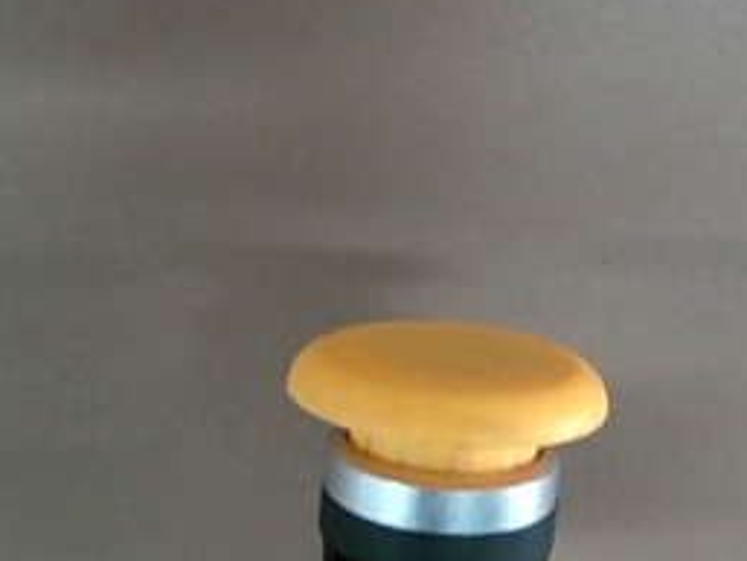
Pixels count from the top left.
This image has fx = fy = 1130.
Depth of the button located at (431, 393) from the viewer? 13.3 cm
